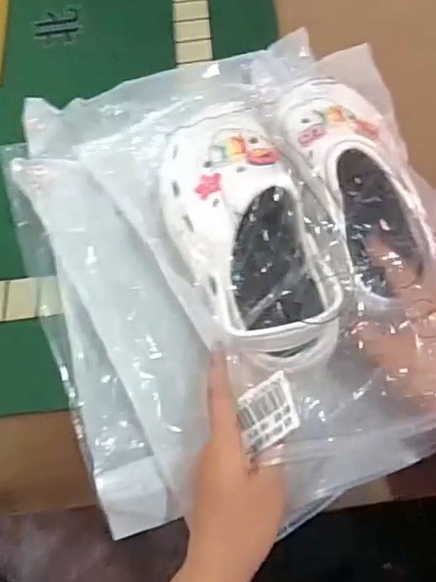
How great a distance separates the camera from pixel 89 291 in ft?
1.50

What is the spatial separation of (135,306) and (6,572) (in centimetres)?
81.5

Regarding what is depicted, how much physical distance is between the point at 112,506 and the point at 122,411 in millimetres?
70

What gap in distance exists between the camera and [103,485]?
43.8 cm

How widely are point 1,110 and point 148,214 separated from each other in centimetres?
25.6

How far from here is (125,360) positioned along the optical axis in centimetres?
44.5

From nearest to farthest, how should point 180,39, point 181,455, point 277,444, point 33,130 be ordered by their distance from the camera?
point 277,444 → point 181,455 → point 33,130 → point 180,39

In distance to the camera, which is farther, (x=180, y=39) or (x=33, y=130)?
(x=180, y=39)

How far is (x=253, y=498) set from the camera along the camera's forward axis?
35.5cm

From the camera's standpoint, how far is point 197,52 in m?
0.56

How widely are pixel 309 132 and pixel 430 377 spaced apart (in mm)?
216

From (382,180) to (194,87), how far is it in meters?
0.24

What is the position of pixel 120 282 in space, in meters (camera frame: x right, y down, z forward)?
(-0.082, -0.009, 0.462)

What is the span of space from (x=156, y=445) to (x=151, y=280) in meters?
0.13

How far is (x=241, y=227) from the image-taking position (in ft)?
1.26

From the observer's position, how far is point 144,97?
1.762 feet

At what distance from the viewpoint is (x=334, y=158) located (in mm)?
394

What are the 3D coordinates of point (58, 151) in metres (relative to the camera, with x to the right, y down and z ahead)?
(-0.156, -0.140, 0.523)

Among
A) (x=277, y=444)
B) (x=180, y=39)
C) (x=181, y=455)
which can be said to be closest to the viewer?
(x=277, y=444)

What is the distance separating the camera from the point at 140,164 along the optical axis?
17.91 inches

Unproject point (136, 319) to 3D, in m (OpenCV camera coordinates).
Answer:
(-0.067, 0.022, 0.455)

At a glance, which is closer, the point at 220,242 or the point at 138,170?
the point at 220,242

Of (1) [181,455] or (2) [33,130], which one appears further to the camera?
(2) [33,130]
